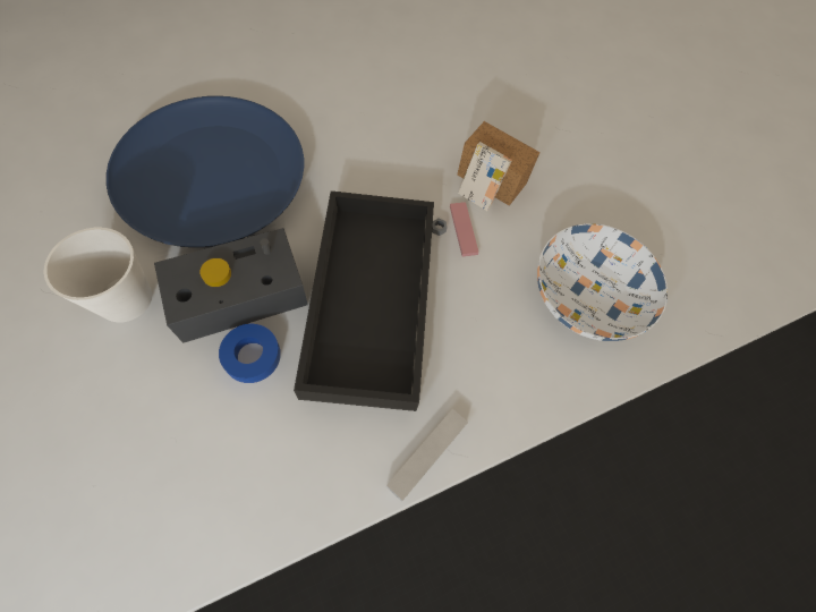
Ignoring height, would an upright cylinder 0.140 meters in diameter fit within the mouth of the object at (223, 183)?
yes
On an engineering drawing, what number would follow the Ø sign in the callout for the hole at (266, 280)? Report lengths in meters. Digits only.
0.013
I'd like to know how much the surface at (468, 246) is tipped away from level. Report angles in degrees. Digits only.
1
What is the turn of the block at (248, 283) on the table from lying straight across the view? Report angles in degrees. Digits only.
21
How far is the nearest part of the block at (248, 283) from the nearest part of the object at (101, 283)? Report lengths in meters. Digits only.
0.014
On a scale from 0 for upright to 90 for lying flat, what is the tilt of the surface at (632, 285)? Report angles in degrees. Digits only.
53
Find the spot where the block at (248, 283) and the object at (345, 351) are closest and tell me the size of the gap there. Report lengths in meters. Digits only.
0.009
